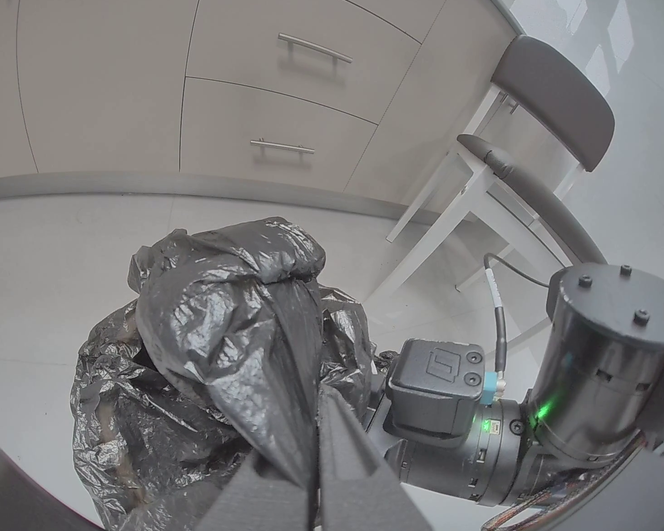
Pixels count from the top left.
Question: Check which of pixel (409, 242) and pixel (402, 428) is farther from the camera. Tell me briefly.
Answer: Pixel (409, 242).

Question: depth of pixel (469, 382)
Tell me briefly.
Answer: About 79 millimetres.

Question: Where along the depth axis is pixel (394, 401), counting from the camera? Answer in a sentence.
Answer: It's 90 millimetres away.

Question: Which one is closer up, pixel (189, 80) or pixel (496, 159)? Tell me briefly.
Answer: pixel (496, 159)

Question: Guess how far pixel (208, 115) is from the lens. Answer in a sentence.
Answer: I'd say 392 millimetres.

Question: Compute the norm of the vector from pixel (189, 80) to pixel (394, 401). Tell me briefly.
Answer: Close to 551 millimetres.

